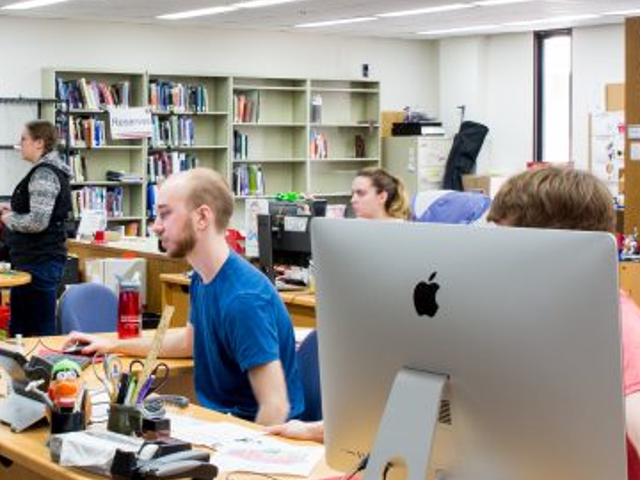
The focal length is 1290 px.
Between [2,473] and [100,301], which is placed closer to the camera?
[2,473]

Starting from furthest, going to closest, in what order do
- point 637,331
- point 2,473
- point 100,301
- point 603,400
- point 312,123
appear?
1. point 312,123
2. point 100,301
3. point 2,473
4. point 637,331
5. point 603,400

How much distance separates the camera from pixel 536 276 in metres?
1.83

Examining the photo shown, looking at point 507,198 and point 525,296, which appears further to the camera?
point 507,198

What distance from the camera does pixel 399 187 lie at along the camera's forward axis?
6.75m

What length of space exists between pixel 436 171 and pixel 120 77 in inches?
154

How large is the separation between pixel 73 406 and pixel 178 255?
2.42 ft

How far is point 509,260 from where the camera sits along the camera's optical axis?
186cm

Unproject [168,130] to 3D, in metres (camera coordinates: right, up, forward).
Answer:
(-1.60, 1.16, 13.52)

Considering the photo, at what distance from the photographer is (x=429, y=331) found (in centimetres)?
197

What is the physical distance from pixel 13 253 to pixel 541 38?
8.78 metres

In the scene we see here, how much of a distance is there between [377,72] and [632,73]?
21.1 feet

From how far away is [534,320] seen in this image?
1840 millimetres

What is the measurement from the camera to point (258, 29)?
14145mm

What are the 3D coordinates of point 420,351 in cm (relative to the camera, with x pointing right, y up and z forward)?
(15, -17, 199)

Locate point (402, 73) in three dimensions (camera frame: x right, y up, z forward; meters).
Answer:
(0.96, 1.96, 15.46)

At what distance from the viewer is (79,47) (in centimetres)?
1307

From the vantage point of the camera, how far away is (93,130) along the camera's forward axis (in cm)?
1286

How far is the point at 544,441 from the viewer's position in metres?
1.88

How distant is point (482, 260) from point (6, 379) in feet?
6.84

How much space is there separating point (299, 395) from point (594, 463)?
181 centimetres

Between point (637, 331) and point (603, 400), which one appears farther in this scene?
point (637, 331)

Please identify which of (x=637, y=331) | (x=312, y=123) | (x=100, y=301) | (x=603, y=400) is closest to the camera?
(x=603, y=400)
